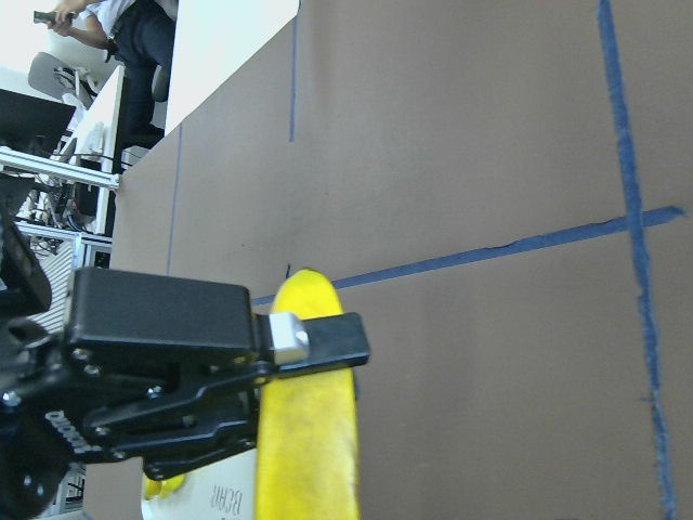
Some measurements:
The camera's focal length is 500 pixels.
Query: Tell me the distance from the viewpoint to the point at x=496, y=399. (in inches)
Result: 14.7
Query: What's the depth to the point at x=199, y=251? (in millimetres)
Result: 829
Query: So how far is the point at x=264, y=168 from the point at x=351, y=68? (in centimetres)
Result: 19.6
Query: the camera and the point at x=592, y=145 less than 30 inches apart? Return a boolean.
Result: true
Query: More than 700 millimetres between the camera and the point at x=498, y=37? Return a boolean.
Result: false
